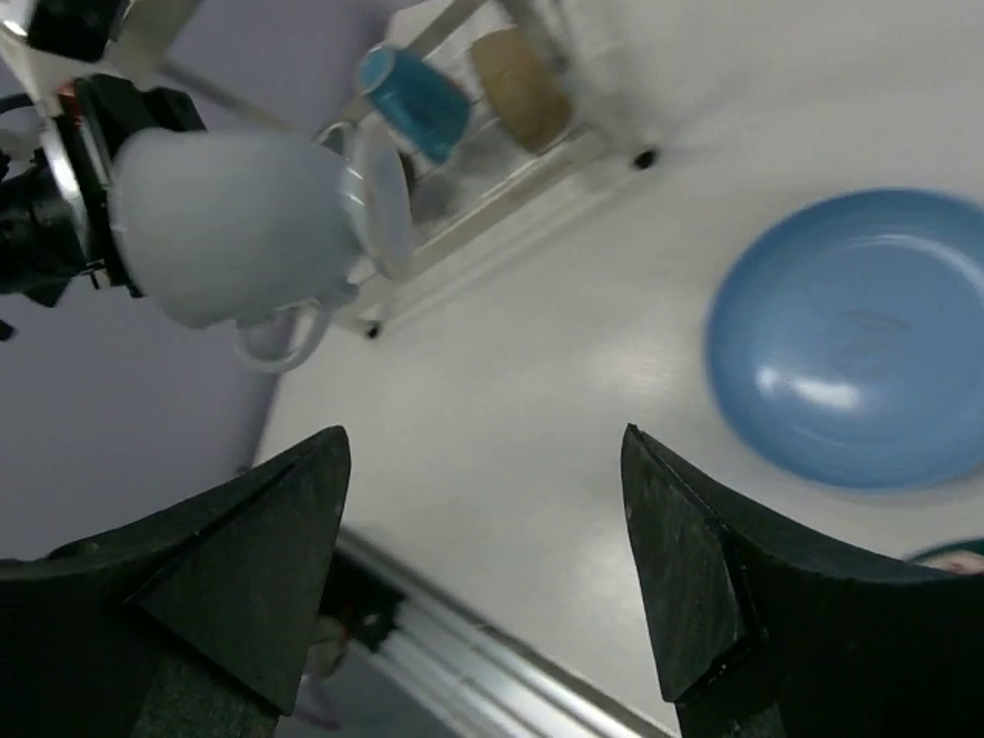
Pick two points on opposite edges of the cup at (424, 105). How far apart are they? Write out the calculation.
Real span ≈ 12.1 cm
Edges: (367, 53), (460, 138)
Apparent span = √((460 − 367)² + (138 − 53)²) = 126 px
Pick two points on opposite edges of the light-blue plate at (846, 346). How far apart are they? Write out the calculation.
Real span ≈ 19.7 cm
Edges: (844, 196), (844, 486)
Apparent span = 486 − 196 = 290 px
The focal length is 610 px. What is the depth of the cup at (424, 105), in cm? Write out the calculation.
Depth = focal length × real span ÷ apparent span = 610 × 12.1 ÷ 126 = 58.6 cm
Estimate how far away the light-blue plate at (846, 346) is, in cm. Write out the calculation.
Depth = focal length × real span ÷ apparent span = 610 × 19.7 ÷ 290 = 41.4 cm
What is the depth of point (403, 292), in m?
0.733
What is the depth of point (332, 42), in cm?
89.1
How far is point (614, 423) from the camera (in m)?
0.509
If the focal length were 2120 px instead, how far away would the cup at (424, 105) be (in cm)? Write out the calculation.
Depth = focal length × real span ÷ apparent span = 2120 × 12.1 ÷ 126 = 203.6 cm
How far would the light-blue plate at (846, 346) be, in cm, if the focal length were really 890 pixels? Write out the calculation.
Depth = focal length × real span ÷ apparent span = 890 × 19.7 ÷ 290 = 60.5 cm
